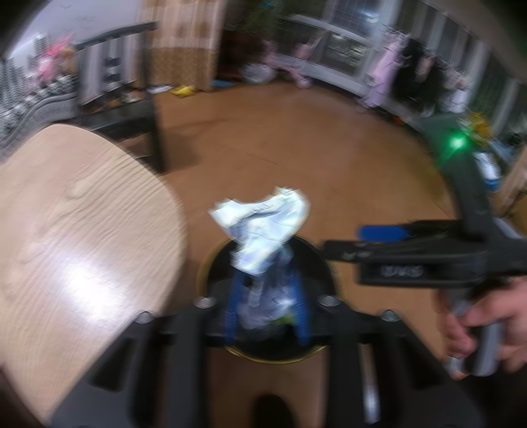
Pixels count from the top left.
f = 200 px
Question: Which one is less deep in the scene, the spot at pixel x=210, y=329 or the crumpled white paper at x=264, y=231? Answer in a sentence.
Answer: The nearer one is the spot at pixel x=210, y=329.

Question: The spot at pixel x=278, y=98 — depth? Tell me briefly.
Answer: Close to 1610 mm.

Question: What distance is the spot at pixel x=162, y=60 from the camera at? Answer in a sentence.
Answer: I'd say 1270 mm.

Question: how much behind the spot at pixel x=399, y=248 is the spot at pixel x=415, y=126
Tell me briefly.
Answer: Something like 2088 mm.

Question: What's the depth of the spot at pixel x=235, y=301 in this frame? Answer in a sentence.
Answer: That's 83 mm.

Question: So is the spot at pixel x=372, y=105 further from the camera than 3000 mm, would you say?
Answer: No.

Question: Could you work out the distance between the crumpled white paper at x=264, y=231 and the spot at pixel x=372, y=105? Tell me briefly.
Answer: Just about 2527 mm.

